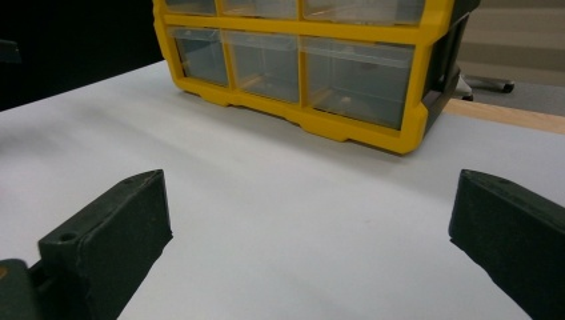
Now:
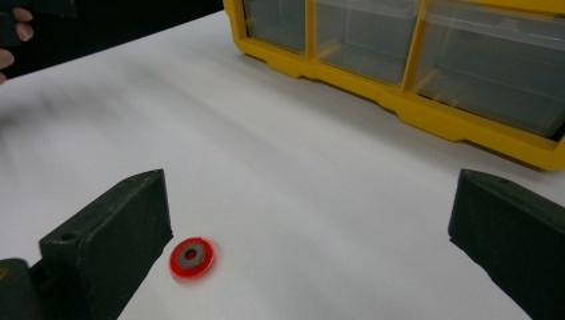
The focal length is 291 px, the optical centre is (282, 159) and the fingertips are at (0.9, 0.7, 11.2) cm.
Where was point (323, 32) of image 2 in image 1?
[242, 68]
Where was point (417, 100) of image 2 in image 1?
[313, 113]
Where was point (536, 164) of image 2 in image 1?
[394, 150]
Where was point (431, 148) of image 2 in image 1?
[325, 148]
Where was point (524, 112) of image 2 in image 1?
[380, 112]
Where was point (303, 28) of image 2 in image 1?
[226, 66]
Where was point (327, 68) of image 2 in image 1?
[246, 95]
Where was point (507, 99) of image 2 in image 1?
[369, 104]
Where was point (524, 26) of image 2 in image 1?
[358, 50]
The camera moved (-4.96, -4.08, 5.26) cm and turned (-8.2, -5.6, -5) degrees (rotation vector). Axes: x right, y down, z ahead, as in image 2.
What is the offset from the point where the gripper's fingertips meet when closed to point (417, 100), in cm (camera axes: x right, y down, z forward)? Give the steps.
In image 1: (313, 113)
Lens distortion: small
Corrected for the turn = (313, 113) rotated by (8.2, 5.6, 5) degrees = (350, 72)
Shift in x = 350 − 417 = -67 px
Pixels from centre = 350 − 282 = 68 px
Depth = (focal length × move right − pixels from centre × move ahead) / shift = (291 × (-4.96) − 68 × 5.26) / (-67) = (-1443.36 − 357.68) / (-67) = -1801.04 / (-67) = 26.9 cm
Right of the camera = (x − centre x) × depth / focal length = (417 − 282) × 26.9 / 291 = 12.5 cm
Down from the camera = (y − centre y) × depth / focal length = (100 − 159) × 26.9 / 291 = -5.5 cm
From the fingertips = (right, down, depth) − fingertips = (12.5, -5.5, 26.9) − (0.9, 0.7, 11.2) = (11.6, -6.2, 15.7) cm
Between the fingers? no
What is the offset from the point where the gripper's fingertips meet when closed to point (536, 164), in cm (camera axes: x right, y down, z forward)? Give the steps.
In image 1: (394, 150)
Lens distortion: small
Corrected for the turn = (394, 150) rotated by (8.2, 5.6, 5) degrees = (432, 118)
Shift in x = 432 − 536 = -104 px
Pixels from centre = 432 − 282 = 150 px
Depth = (focal length × move right − pixels from centre × move ahead) / shift = (291 × (-4.96) − 150 × 5.26) / (-104) = (-1443.36 − 789) / (-104) = -2232.36 / (-104) = 21.5 cm
Right of the camera ≈ 19.0 cm
Down from the camera ≈ 0.4 cm
From the fingertips = (right, down, depth) − fingertips = (19.0, 0.4, 21.5) − (0.9, 0.7, 11.2) = (18.1, -0.3, 10.3) cm
Between the fingers? no
